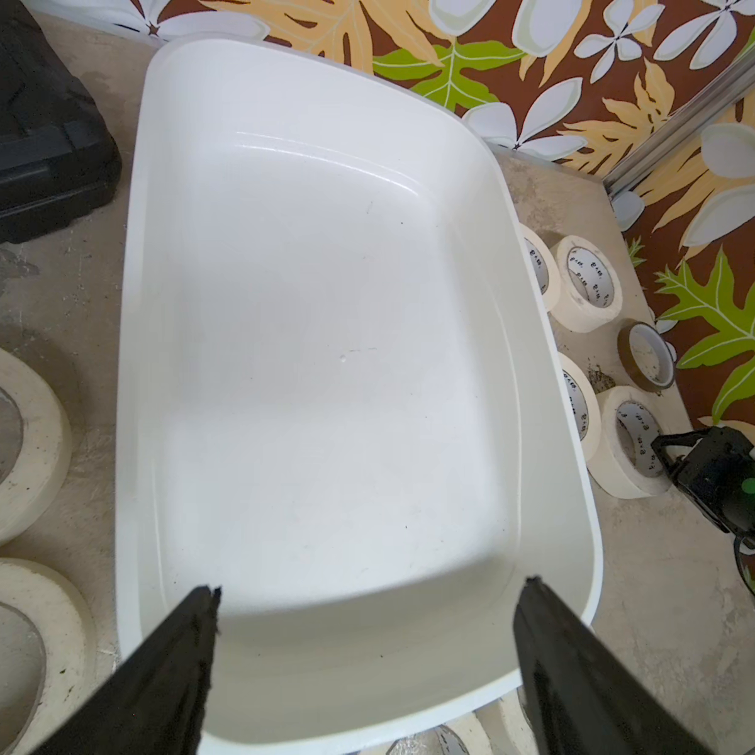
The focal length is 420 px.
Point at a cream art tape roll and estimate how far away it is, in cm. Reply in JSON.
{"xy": [601, 297], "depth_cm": 56.4}
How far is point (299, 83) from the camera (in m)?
0.380
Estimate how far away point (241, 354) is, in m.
0.345
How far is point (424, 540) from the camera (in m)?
0.355
